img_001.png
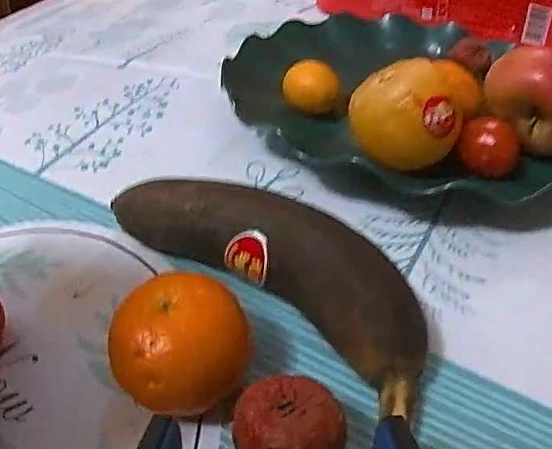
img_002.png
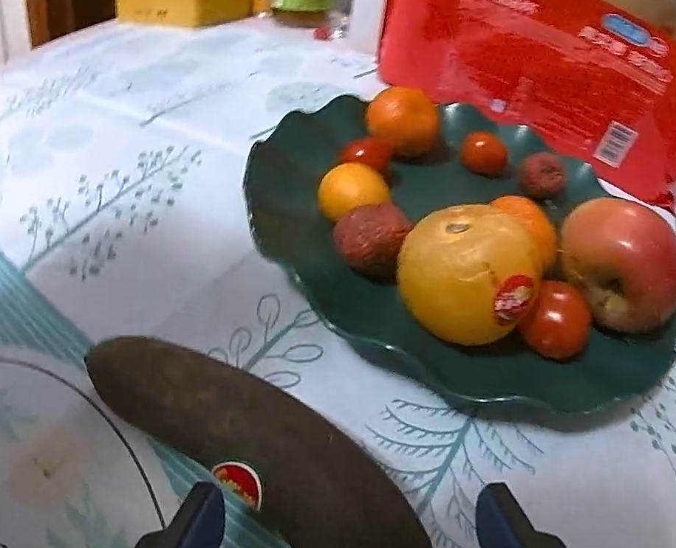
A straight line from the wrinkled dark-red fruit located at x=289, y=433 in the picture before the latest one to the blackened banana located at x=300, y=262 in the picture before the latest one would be 6.2 centimeters long.
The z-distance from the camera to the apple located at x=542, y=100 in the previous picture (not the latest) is 21.8 centimeters.
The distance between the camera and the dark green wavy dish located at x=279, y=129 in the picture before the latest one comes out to 22.9 centimeters.
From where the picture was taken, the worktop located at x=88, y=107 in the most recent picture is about 31.4 centimeters away.
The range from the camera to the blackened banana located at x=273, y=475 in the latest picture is 10.9 centimeters.
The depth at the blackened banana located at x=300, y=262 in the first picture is 16.2 centimeters.
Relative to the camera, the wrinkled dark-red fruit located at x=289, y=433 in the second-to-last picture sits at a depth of 11.6 centimeters.
